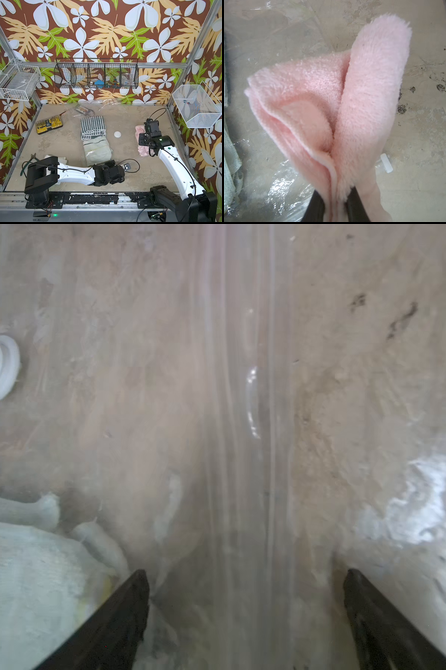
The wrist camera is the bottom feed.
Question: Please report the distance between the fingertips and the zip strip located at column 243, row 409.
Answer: 3.0 in.

